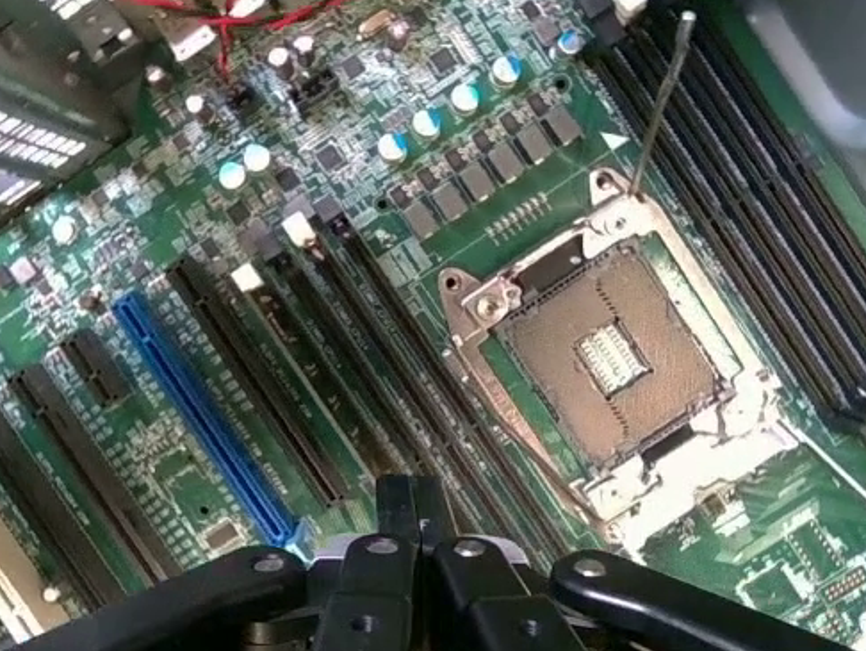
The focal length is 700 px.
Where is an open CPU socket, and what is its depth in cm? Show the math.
Position in the image: (608, 354)
Endpoints: (536, 248), (704, 496)
Apparent size = √((704 − 536)² + (496 − 248)²) = 300 px
Actual size ≈ 9.0 cm
Depth = focal length × actual size ÷ apparent size = 700 × 9.0 ÷ 300 = 21.0 cm
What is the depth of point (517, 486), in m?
0.22
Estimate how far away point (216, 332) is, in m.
0.21
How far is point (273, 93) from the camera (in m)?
0.22
